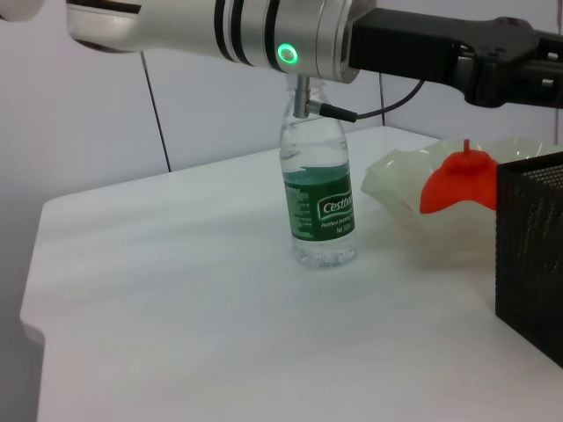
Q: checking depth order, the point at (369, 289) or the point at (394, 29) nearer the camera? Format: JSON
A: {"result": "point at (394, 29)"}
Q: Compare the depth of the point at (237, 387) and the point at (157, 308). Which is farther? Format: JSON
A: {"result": "point at (157, 308)"}
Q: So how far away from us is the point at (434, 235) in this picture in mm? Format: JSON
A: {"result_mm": 463}
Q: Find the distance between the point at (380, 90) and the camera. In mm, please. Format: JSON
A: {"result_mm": 966}
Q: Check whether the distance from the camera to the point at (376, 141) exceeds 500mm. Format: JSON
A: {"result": true}
